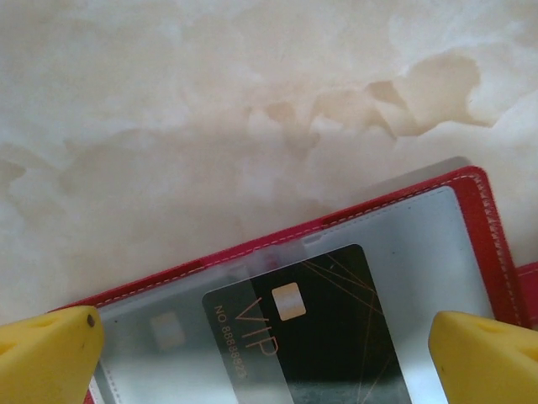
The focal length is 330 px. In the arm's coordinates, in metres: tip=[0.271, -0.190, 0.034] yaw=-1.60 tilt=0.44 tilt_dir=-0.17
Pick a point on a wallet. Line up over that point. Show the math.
Wallet: at (314, 311)
Spot straight below the gripper: (263, 311)
Offset right in the picture ~ 0.017 m
Offset up in the picture ~ -0.001 m
Picture right, in the arm's axes = (cos(yaw), sin(yaw)) = (cos(-1.60), sin(-1.60)) = (-0.029, -1.000)
Picture up, in the arm's axes = (-sin(yaw), cos(yaw)) = (1.000, -0.029)
Move = offset right * picture right + offset up * picture up = 0.017 * (-0.029, -1.000) + (-0.001) * (1.000, -0.029) = (-0.001, -0.017) m
New position = tip + move = (0.271, -0.190) + (-0.001, -0.017) = (0.270, -0.207) m
Length of the move = sqrt((-0.001)**2 + (-0.017)**2) = 0.017 m
Already lined up (within 0.02 m)? 0.017 < 0.02, so yes
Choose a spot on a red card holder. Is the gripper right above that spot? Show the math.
Red card holder: at (510, 286)
Spot straight below the gripper: (263, 311)
Offset right in the picture ~ 0.086 m
Offset up in the picture ~ 0.006 m
Picture right, in the arm's axes = (cos(yaw), sin(yaw)) = (cos(-1.60), sin(-1.60)) = (-0.029, -1.000)
Picture up, in the arm's axes = (-sin(yaw), cos(yaw)) = (1.000, -0.029)
Move = offset right * picture right + offset up * picture up = 0.086 * (-0.029, -1.000) + 0.006 * (1.000, -0.029) = (0.004, -0.086) m
New position = tip + move = (0.271, -0.190) + (0.004, -0.086) = (0.275, -0.276) m
Length of the move = sqrt(0.004**2 + (-0.086)**2) = 0.086 m
Lined up (within 0.02 m)? 0.086 >= 0.02, so no
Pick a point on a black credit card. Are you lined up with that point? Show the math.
Black credit card: at (299, 328)
Spot straight below the gripper: (263, 311)
Offset right in the picture ~ 0.011 m
Offset up in the picture ~ -0.006 m
Picture right, in the arm's axes = (cos(yaw), sin(yaw)) = (cos(-1.60), sin(-1.60)) = (-0.029, -1.000)
Picture up, in the arm's axes = (-sin(yaw), cos(yaw)) = (1.000, -0.029)
Move = offset right * picture right + offset up * picture up = 0.011 * (-0.029, -1.000) + (-0.006) * (1.000, -0.029) = (-0.006, -0.011) m
New position = tip + move = (0.271, -0.190) + (-0.006, -0.011) = (0.265, -0.201) m
Length of the move = sqrt((-0.006)**2 + (-0.011)**2) = 0.013 m
Lined up (within 0.02 m)? 0.013 < 0.02, so yes
